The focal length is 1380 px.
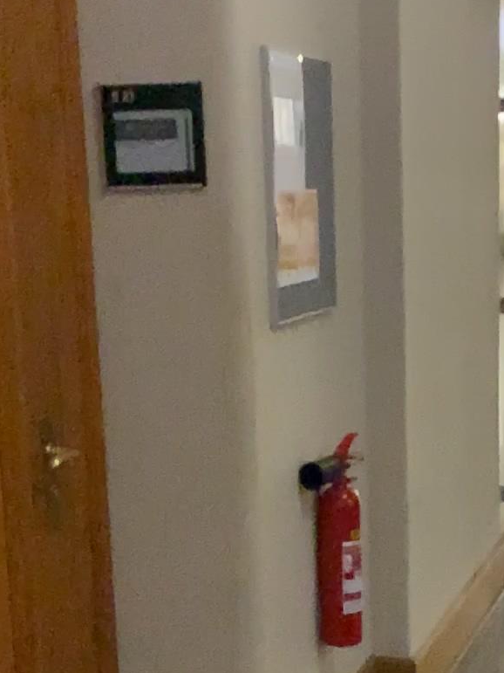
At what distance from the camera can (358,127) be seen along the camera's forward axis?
3679mm

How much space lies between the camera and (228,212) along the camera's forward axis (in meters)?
2.92

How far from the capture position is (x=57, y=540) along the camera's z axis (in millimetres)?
2796

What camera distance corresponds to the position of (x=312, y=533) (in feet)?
10.9

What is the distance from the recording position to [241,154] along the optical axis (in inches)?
116

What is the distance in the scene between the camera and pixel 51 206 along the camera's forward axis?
111 inches

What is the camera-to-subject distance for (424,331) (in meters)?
3.96

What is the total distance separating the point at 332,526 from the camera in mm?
3353

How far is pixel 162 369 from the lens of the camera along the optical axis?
297 cm
